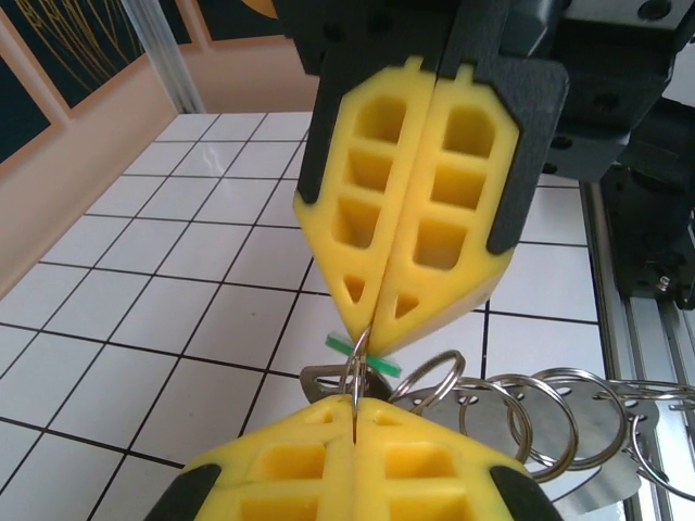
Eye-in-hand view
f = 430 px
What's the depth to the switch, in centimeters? not in frame
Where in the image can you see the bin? bin not visible
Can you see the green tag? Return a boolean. true
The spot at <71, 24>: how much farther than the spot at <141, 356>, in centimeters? 19.5 centimeters
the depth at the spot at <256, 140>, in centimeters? 72.4 centimeters
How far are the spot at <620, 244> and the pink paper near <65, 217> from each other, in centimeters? no pink paper in this image
